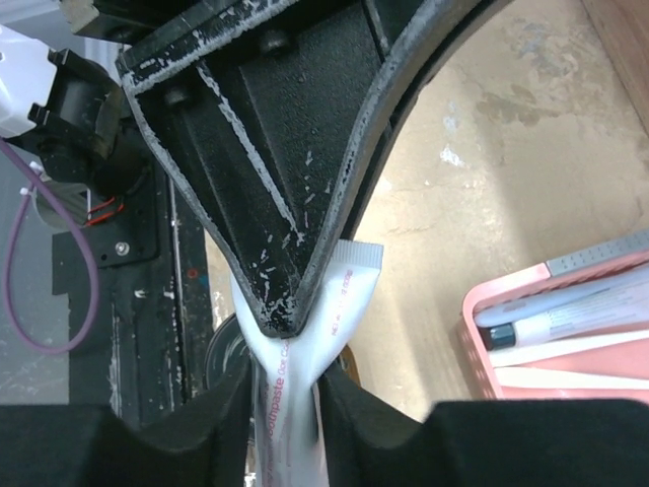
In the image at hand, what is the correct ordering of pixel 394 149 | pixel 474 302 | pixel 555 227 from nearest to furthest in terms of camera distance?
1. pixel 474 302
2. pixel 555 227
3. pixel 394 149

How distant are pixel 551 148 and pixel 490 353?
20.0cm

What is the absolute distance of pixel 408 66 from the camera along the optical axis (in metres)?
0.092

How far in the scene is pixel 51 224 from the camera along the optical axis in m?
0.444

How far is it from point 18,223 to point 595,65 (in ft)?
1.994

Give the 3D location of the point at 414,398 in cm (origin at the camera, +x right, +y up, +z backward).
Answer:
(7.4, -12.9, -37.0)

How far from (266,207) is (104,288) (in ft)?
1.206

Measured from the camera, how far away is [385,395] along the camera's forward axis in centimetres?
37.3

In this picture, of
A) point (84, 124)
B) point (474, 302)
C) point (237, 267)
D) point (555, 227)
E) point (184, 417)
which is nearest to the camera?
point (184, 417)

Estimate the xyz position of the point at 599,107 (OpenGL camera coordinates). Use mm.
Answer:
(256, 127, -428)

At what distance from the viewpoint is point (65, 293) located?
42.0cm

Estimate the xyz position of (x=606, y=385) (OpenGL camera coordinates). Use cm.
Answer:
(21.7, -11.0, -35.2)

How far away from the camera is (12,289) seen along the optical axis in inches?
16.86

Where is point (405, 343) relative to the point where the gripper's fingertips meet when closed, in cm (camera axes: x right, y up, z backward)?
(8.2, -4.8, -23.9)

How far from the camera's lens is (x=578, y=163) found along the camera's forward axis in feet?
1.361

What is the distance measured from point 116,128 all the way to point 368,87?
0.341 m

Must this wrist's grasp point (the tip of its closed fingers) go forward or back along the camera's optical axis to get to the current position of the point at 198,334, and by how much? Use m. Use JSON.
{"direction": "forward", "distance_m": 0.260}

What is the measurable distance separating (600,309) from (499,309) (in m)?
0.079

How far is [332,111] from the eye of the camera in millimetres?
104

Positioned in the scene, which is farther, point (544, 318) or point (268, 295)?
point (544, 318)

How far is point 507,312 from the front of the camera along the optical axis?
344 millimetres

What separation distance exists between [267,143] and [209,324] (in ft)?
1.070

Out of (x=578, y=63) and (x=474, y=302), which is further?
(x=578, y=63)

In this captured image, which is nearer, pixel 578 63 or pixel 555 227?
pixel 555 227

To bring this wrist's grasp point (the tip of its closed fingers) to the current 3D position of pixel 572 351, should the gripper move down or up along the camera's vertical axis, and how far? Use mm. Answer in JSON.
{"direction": "down", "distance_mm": 48}

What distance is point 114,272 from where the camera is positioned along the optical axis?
42.5 centimetres

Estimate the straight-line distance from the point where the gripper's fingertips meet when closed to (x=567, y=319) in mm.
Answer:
284
